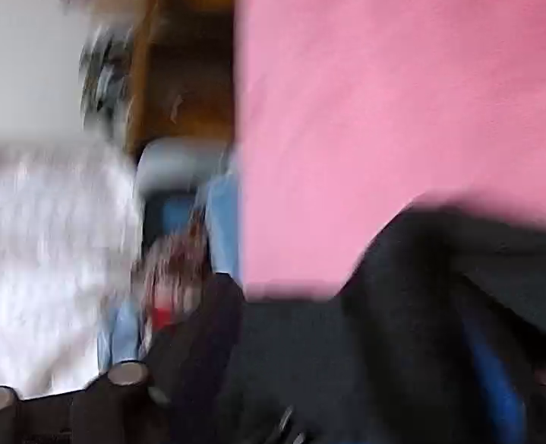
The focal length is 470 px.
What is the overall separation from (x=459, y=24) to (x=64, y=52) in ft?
6.159

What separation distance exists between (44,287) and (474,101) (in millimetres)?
1243

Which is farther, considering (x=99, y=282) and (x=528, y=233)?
(x=99, y=282)

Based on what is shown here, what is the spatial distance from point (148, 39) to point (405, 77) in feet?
3.904

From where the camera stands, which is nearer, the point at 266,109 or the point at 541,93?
the point at 541,93

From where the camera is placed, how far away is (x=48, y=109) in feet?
5.484

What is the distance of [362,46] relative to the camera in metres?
0.212

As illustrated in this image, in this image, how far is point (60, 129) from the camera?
5.564 ft

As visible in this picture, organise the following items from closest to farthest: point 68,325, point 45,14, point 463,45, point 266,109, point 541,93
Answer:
point 541,93, point 463,45, point 266,109, point 68,325, point 45,14

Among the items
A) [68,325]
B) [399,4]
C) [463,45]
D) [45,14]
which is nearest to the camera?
[463,45]

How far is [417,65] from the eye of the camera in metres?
0.170

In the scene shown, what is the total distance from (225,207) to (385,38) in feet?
2.727

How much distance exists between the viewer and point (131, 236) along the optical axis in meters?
1.297

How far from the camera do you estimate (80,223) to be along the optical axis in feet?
4.164

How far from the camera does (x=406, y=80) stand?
178mm

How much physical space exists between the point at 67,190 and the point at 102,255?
0.776 feet

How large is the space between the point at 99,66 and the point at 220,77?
420 mm

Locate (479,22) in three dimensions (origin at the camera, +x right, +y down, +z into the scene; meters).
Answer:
(0.068, -0.065, 0.132)

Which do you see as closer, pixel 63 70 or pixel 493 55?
pixel 493 55

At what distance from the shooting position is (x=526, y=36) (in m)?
0.113

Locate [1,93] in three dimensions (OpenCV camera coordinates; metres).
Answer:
(-1.120, -0.465, 1.593)

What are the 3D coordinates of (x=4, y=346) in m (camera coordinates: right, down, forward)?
(-0.707, 0.344, 1.038)

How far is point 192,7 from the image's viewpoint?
1.263 m
